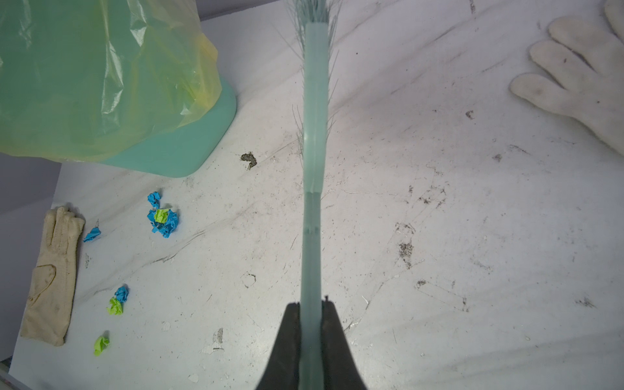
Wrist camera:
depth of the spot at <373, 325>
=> 25.5 cm.
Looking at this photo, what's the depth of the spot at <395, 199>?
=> 27.1 cm.
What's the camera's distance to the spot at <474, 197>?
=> 24.5 cm.
